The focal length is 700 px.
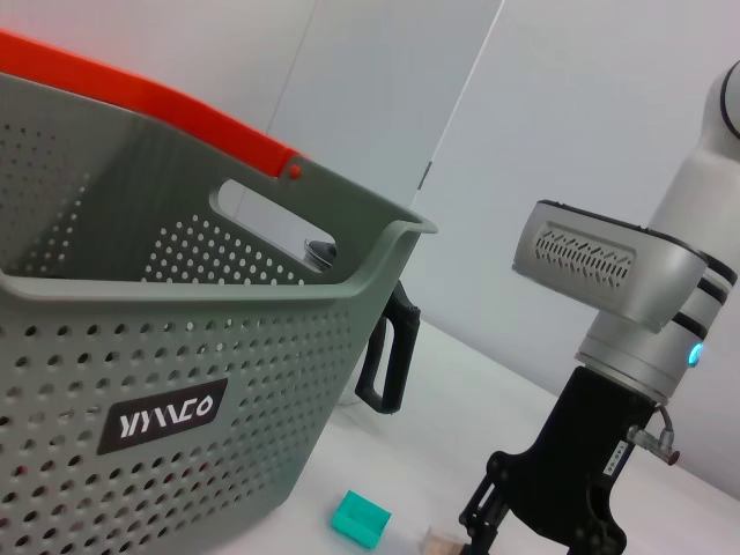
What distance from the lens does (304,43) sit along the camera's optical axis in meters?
0.635

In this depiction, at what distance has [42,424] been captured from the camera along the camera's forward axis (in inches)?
8.84

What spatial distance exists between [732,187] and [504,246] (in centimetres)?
55.7

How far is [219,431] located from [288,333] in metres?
0.052

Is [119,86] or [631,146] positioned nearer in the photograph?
[119,86]

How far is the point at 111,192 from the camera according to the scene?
1.624 feet

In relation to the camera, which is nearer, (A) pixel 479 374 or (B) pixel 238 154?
(B) pixel 238 154

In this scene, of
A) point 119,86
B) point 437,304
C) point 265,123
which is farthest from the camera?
point 437,304

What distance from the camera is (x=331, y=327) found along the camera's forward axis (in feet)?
1.141

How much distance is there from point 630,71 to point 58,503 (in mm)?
829

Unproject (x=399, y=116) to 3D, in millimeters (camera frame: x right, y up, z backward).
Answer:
(44, 198, -844)

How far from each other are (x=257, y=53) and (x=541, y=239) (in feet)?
1.028

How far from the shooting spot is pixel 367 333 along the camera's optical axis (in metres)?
0.393

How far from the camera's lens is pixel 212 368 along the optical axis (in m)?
0.279

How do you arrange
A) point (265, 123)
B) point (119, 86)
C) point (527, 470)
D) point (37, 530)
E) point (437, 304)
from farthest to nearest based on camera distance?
point (437, 304)
point (265, 123)
point (119, 86)
point (527, 470)
point (37, 530)

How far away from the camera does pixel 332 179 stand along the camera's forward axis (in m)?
0.448

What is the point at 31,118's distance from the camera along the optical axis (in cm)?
43.5

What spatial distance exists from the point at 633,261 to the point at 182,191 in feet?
0.996

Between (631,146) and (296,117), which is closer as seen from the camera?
(296,117)

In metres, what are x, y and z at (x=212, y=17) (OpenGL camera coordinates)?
(-0.113, 0.198, -0.534)

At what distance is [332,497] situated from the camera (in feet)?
1.534

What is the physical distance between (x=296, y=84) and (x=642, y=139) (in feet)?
1.500

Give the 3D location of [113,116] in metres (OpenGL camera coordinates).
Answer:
(-0.167, 0.111, -0.476)
